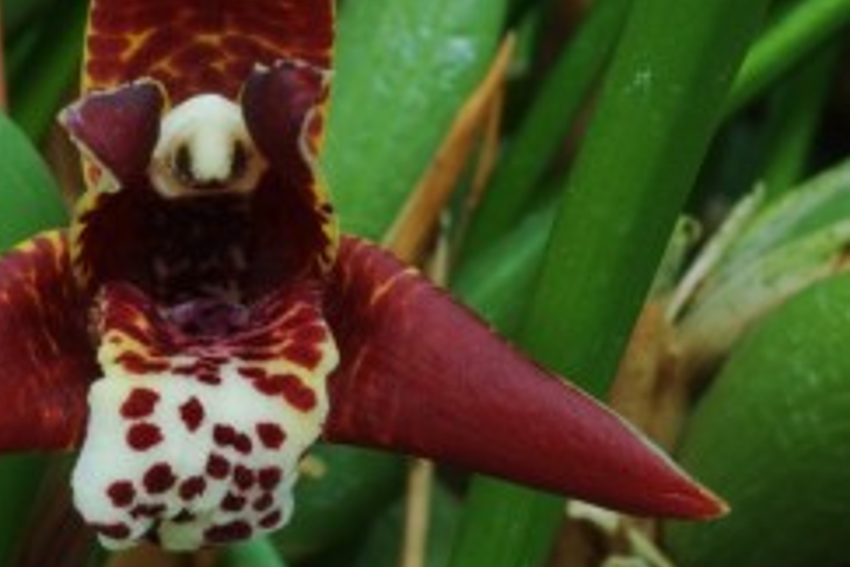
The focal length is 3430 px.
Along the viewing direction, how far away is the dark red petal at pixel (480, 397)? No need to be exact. 13 cm
